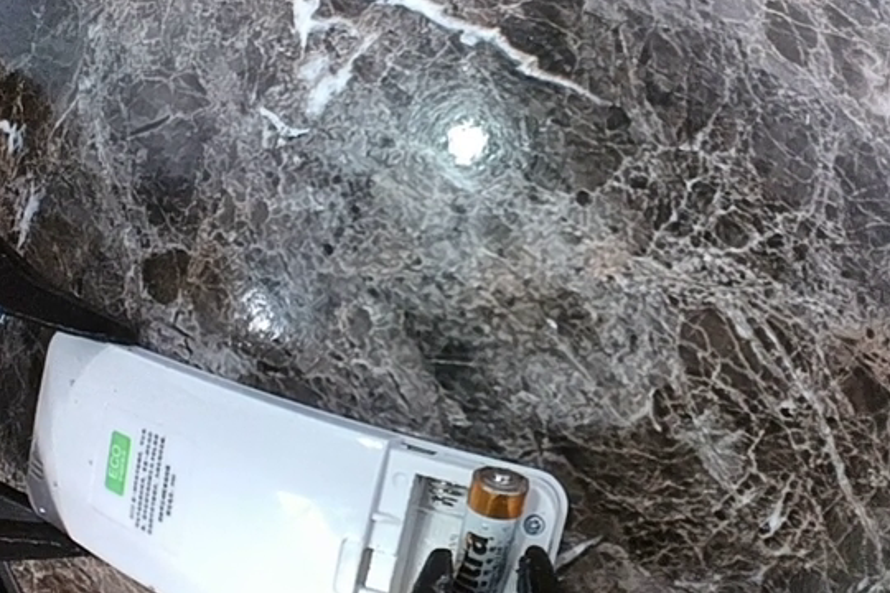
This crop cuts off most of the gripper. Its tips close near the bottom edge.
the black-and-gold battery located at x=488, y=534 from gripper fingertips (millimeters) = 9
